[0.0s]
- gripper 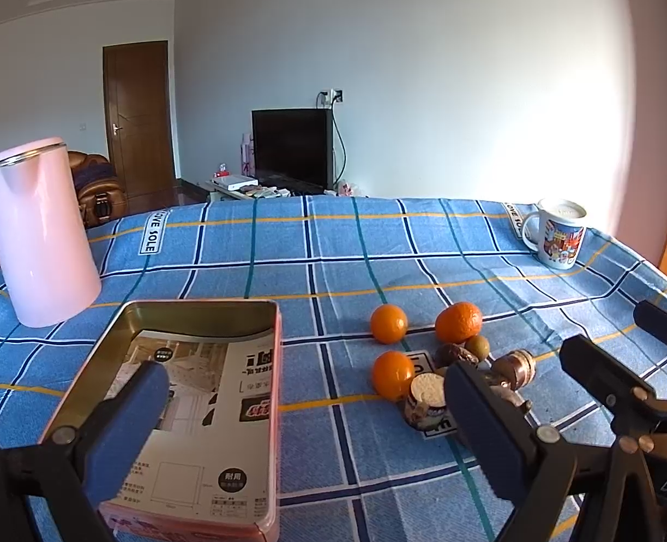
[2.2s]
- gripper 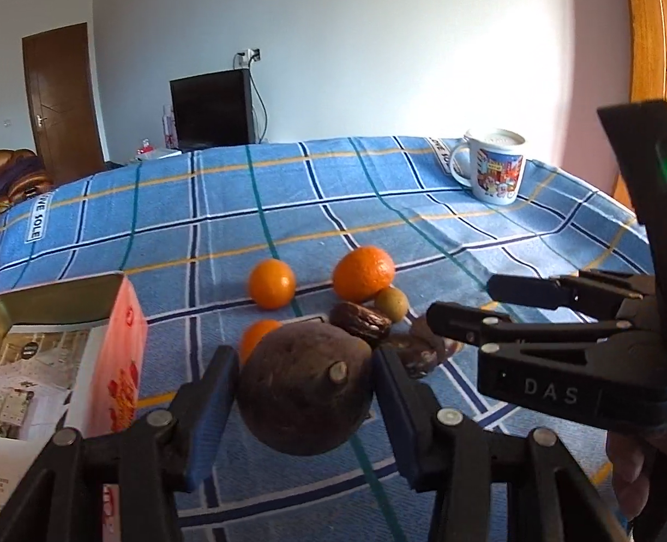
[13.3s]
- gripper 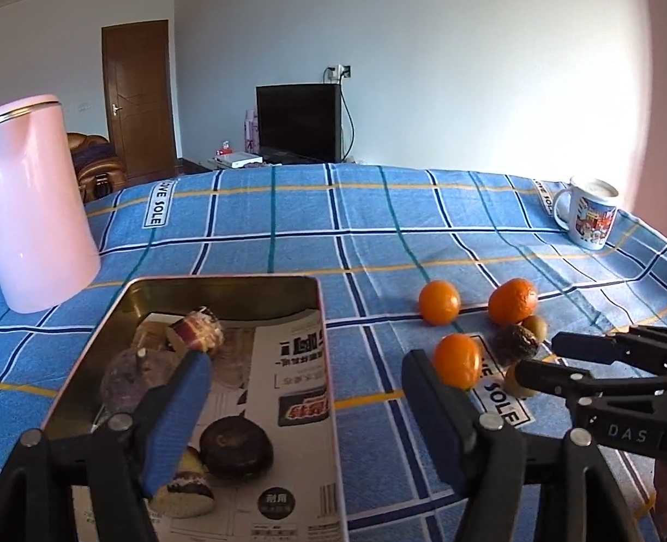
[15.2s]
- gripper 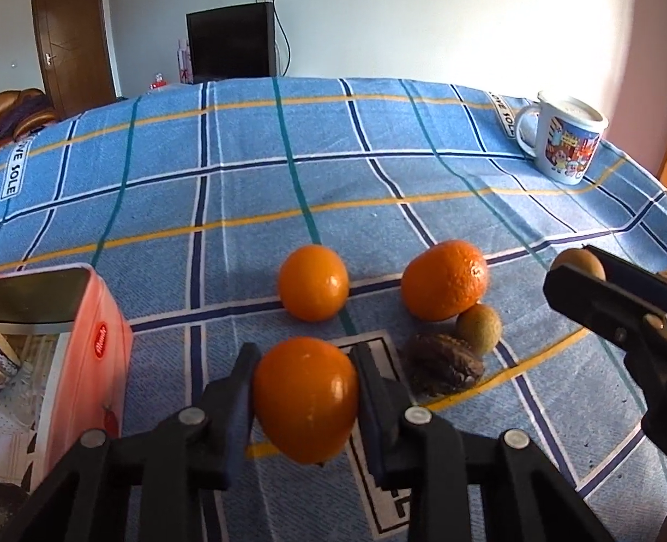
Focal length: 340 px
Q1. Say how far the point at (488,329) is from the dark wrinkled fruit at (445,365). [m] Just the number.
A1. 0.044

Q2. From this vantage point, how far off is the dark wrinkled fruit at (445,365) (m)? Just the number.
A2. 0.122

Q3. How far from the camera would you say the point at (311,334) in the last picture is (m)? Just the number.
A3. 0.164

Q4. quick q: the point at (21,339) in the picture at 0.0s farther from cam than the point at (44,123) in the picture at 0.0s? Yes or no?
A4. no

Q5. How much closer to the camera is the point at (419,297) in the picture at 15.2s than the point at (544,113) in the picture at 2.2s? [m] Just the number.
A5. 0.733

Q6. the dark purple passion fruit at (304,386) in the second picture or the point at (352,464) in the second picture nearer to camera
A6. dark purple passion fruit at (304,386) in the second picture

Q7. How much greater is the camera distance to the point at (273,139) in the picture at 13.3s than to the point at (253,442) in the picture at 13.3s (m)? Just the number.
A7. 1.832

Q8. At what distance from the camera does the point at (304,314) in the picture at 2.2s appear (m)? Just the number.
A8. 0.243

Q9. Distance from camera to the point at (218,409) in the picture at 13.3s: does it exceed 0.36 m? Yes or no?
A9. no

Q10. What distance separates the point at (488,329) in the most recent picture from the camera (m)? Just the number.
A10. 0.150

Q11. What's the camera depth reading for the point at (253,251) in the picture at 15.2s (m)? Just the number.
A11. 0.205

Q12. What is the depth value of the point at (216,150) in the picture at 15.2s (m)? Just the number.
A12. 0.279

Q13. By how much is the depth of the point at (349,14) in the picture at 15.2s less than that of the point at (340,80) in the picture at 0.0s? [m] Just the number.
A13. 0.546

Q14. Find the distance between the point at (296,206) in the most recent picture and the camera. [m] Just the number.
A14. 0.243

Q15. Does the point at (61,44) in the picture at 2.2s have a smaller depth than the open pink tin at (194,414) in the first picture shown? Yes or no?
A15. no

